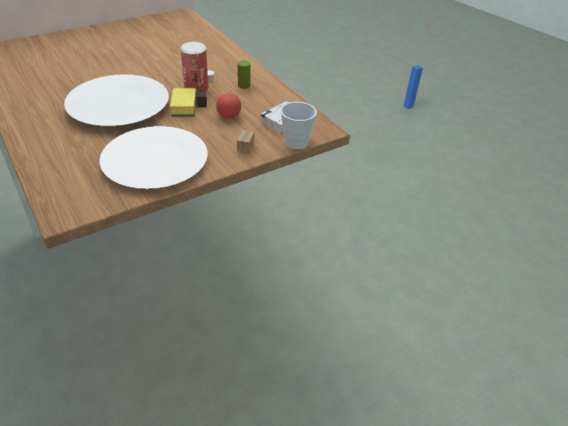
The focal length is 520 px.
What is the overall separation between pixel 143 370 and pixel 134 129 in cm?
81.8

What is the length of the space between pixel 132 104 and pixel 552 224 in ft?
6.085

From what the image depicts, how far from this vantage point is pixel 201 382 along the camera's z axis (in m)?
1.634

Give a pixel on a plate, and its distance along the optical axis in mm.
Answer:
(116, 99), 1351 mm

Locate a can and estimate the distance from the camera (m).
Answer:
(194,66), 1.338 m

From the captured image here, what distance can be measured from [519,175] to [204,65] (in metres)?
1.806

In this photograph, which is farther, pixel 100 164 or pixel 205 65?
pixel 205 65

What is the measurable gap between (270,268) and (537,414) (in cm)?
101.7

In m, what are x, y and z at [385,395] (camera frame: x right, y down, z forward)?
(0.320, 0.575, 1.630)

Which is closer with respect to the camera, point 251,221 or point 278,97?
point 278,97

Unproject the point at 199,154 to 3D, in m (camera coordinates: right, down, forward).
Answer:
(-0.192, -0.132, 1.171)

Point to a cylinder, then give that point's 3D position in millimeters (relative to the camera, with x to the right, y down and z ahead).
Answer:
[243,74], at (-109, -376, 1399)

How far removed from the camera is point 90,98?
134.4cm

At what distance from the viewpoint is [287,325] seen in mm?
1812

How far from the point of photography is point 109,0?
1.688m

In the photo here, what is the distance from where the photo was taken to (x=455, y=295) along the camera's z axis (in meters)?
1.943

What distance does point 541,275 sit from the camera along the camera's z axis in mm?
2039

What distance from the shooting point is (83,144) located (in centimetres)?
120.5

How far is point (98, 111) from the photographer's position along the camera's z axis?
130.6 centimetres

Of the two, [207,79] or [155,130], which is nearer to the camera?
[155,130]

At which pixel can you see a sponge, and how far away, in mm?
[183,102], 1302 mm
